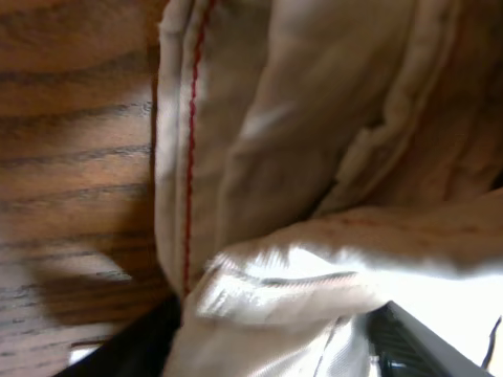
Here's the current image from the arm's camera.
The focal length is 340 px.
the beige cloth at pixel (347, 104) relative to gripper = right 1 centimetre, up 6 centimetres, forward 0 centimetres
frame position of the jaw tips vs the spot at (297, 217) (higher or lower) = lower
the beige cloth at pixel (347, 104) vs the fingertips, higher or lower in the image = higher
